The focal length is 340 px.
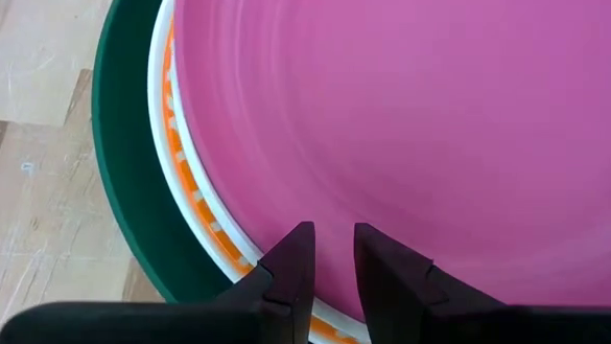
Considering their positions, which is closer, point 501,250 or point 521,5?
point 501,250

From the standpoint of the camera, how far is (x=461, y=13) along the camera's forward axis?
0.469 feet

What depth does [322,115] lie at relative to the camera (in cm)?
13.1

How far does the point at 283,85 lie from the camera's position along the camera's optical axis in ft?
0.432

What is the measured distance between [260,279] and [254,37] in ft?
0.322

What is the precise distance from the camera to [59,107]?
0.161 metres

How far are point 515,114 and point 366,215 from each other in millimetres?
72

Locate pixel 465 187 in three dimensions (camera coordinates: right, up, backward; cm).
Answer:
(5.9, -0.6, -12.5)

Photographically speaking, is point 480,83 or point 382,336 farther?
point 480,83

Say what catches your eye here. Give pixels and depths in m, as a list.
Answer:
- orange-patterned plate (198,202): 0.113 m

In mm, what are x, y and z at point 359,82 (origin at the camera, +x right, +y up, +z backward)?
(22, 36, -136)

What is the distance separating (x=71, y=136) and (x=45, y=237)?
0.047m

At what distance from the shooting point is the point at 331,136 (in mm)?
129

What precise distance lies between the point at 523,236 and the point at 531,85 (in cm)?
6.1

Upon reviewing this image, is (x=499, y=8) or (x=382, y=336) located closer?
(x=382, y=336)

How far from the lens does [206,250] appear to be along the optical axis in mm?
110

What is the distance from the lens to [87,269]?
0.143 m

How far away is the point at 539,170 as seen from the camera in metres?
0.126
